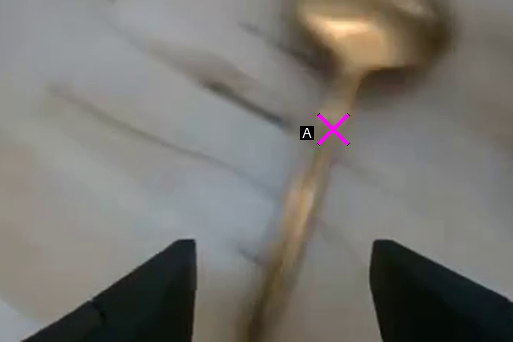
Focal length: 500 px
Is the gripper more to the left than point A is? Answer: Yes.
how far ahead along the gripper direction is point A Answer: 37 millimeters.
